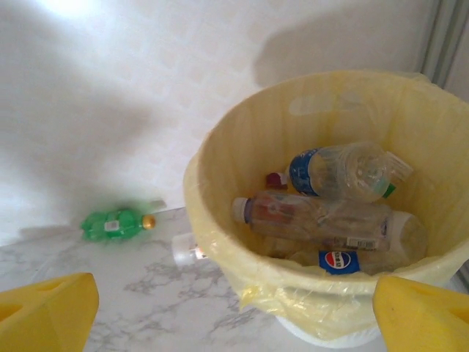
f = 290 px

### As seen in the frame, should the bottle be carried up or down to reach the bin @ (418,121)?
up

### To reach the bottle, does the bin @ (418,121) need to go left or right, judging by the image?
left

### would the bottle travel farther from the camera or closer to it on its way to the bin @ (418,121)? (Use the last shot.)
closer

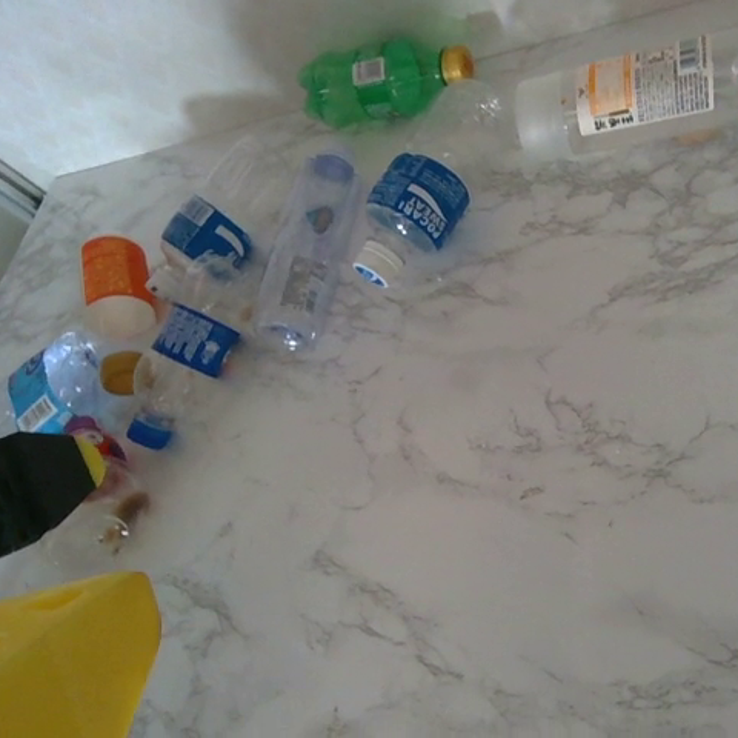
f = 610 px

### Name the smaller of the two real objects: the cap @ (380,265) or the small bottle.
the cap

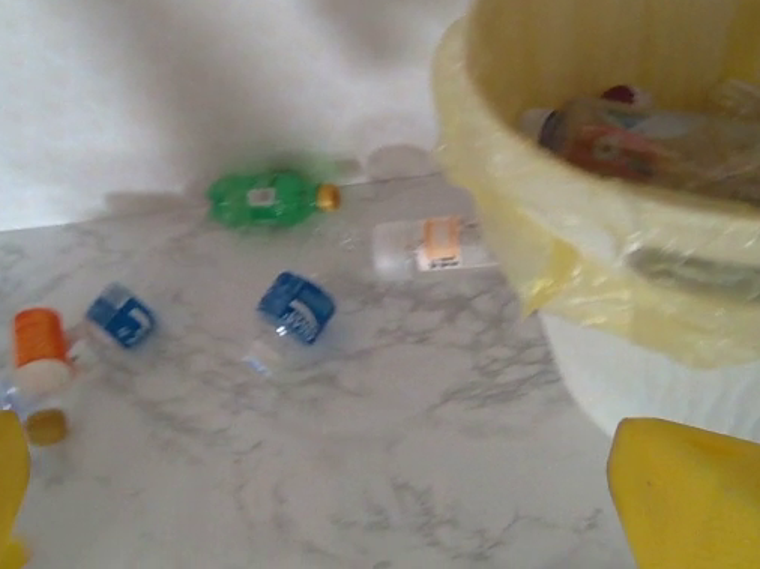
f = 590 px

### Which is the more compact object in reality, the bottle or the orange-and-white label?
the orange-and-white label

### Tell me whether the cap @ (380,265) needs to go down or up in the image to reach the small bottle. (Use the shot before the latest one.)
up

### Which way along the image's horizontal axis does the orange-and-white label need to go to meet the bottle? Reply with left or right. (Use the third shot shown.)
left

